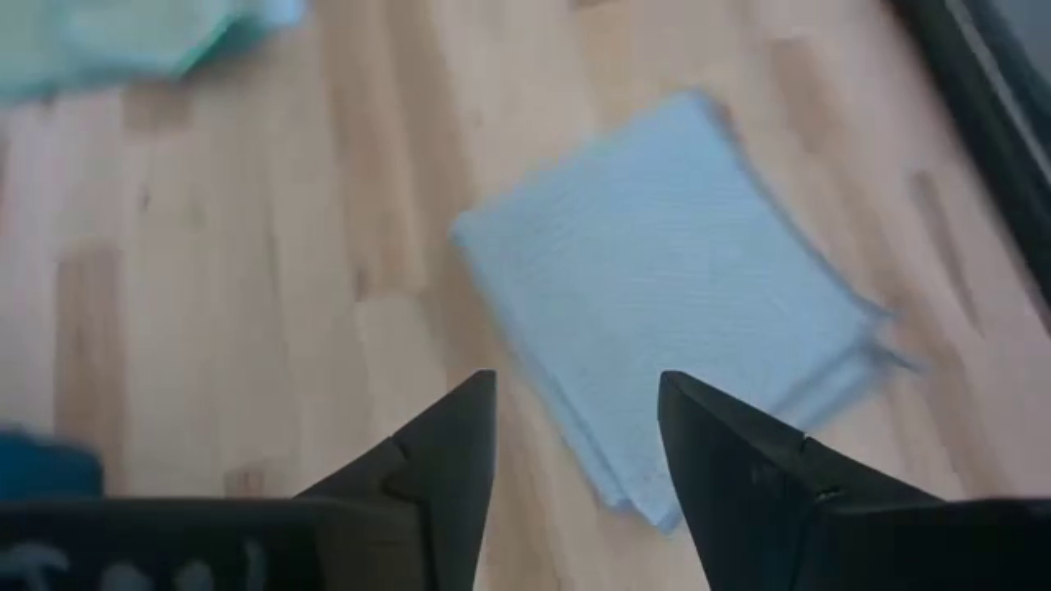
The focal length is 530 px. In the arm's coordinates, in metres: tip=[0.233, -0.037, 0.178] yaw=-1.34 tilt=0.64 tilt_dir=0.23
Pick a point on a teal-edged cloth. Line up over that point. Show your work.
Teal-edged cloth: at (78, 43)
Spot straight below the gripper: (546, 430)
Gap right in the image ≈ -0.307 m
Gap up in the image ≈ 0.244 m
Image right, in the arm's axes = (cos(yaw), sin(yaw)) = (cos(-1.34), sin(-1.34)) = (0.229, -0.973)
Image up, in the arm's axes = (-sin(yaw), cos(yaw)) = (0.973, 0.229)
Move = gap right × image right + gap up × image up = -0.307 × (0.229, -0.973) + 0.244 × (0.973, 0.229) = (0.167, 0.355) m
New position = tip + move = (0.233, -0.037) + (0.167, 0.355) = (0.400, 0.318) m
Length of the move = √(0.167² + 0.355²) = 0.392 m
Lined up already (within 0.02 m)? 0.392 ≥ 0.02, so no
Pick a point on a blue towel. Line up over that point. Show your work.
Blue towel: at (647, 271)
Spot straight below the gripper: (546, 430)
Gap right in the image ≈ 0.061 m
Gap up in the image ≈ 0.094 m
Image right, in the arm's axes = (cos(yaw), sin(yaw)) = (cos(-1.34), sin(-1.34)) = (0.229, -0.973)
Image up, in the arm's axes = (-sin(yaw), cos(yaw)) = (0.973, 0.229)
Move = gap right × image right + gap up × image up = 0.061 × (0.229, -0.973) + 0.094 × (0.973, 0.229) = (0.105, -0.038) m
New position = tip + move = (0.233, -0.037) + (0.105, -0.038) = (0.338, -0.075) m
Length of the move = √(0.105² + (-0.038)²) = 0.112 m
Lined up already (within 0.02 m)? 0.112 ≥ 0.02, so no
